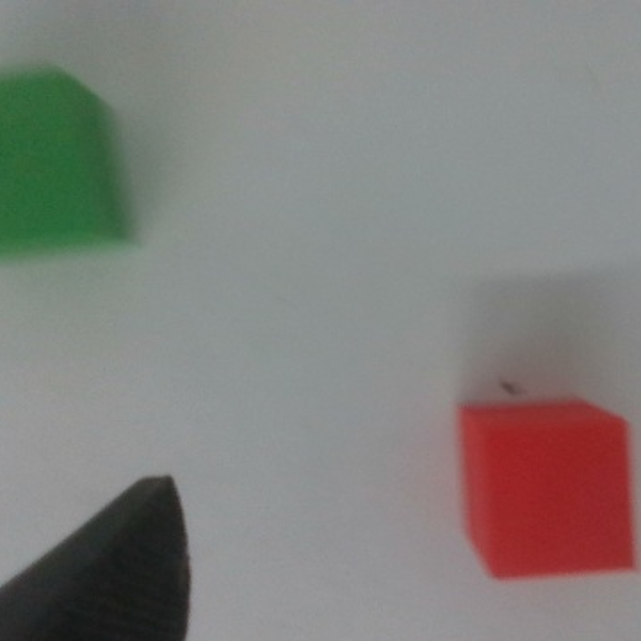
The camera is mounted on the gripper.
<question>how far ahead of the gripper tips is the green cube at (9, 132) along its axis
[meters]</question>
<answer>0.137m forward.</answer>
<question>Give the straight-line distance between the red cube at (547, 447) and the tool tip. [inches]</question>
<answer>approx 4.9in</answer>
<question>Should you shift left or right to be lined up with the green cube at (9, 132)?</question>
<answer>left</answer>
